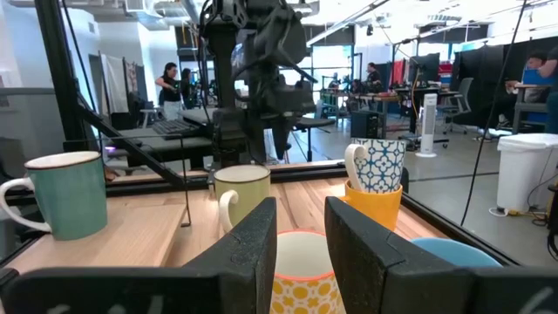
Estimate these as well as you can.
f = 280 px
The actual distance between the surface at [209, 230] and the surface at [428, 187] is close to one hundred thirty inches.
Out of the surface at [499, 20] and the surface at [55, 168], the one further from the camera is the surface at [499, 20].
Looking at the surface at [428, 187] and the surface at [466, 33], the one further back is the surface at [466, 33].
